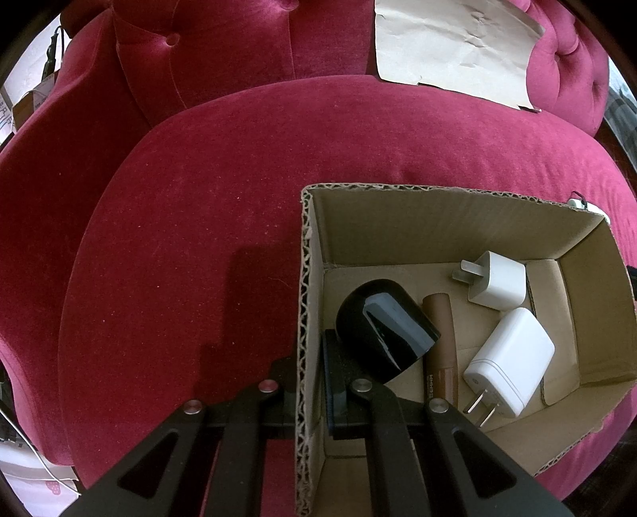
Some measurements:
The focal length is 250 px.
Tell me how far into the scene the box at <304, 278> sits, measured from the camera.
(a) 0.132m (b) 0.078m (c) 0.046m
b

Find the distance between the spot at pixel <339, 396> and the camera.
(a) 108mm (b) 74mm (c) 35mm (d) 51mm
b

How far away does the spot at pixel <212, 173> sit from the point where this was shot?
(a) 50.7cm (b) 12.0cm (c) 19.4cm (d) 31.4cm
c

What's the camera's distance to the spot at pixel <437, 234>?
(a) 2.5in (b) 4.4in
b

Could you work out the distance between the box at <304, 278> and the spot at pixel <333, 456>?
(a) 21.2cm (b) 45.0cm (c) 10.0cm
c

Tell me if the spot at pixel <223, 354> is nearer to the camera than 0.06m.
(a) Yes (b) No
b

